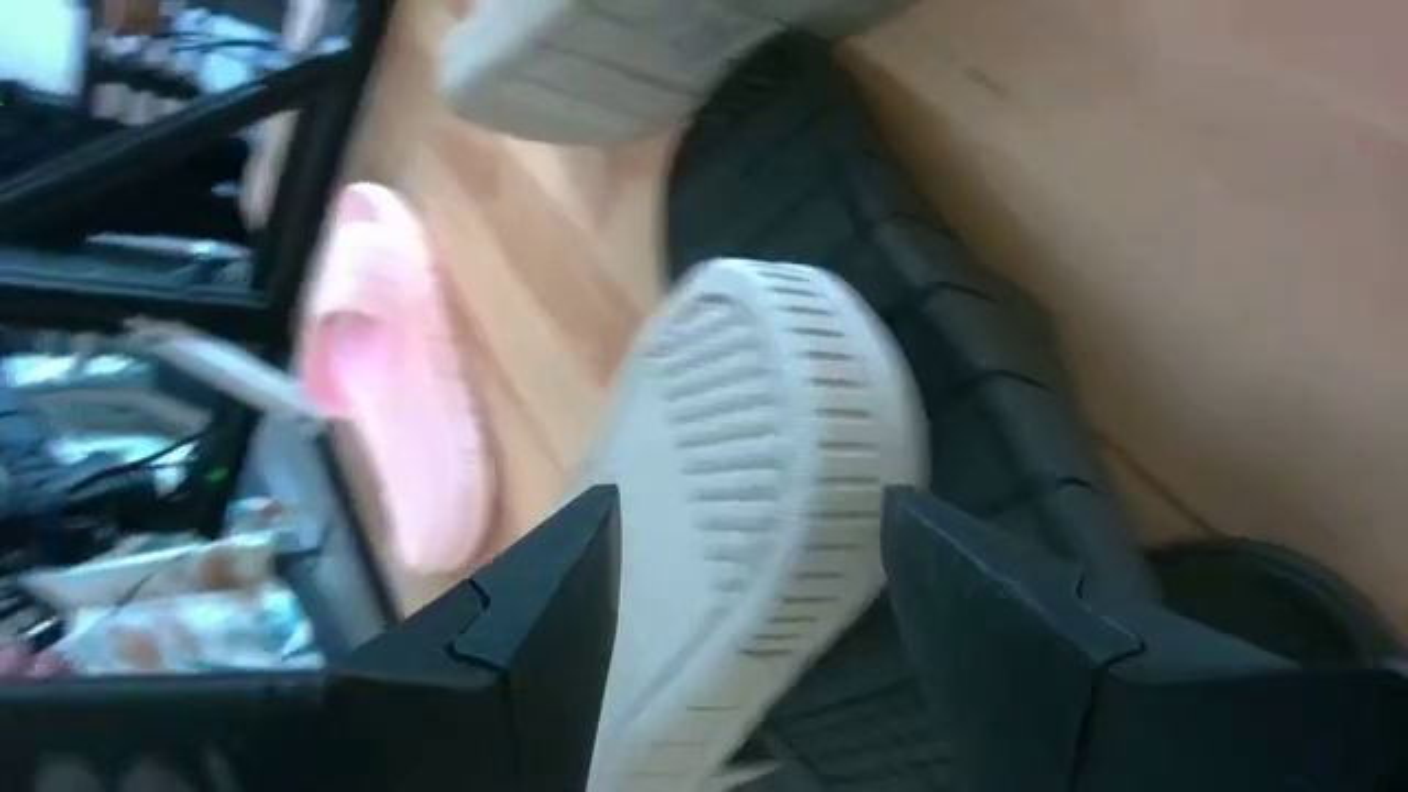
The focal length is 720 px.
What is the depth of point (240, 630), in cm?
234.0
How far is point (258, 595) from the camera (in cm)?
250.8
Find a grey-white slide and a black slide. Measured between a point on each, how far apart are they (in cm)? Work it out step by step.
Grey-white slide: at (764, 432), depth ≈ 13.6 cm
Black slide: at (795, 190), depth ≈ 19.4 cm
Offset across the image ≈ 6.4 cm
Depth offset = 19.4 - 13.6 = 5.8 cm
Straight-line distance = √(offset across the image² + depth offset²) = √(6.4² + 5.8²) = 8.6 cm
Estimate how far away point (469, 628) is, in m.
0.063
